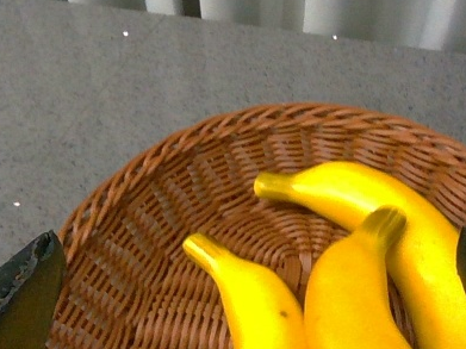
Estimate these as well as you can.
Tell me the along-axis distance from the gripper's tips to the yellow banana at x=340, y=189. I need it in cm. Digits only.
14.9
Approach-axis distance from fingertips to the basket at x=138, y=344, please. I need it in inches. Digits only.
3.5
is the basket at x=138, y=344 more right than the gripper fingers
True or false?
False.
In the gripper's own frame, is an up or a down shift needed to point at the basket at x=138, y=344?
down
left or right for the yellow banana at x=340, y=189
right
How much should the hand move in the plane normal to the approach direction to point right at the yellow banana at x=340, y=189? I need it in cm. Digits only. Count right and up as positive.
[6.9, -9.7]
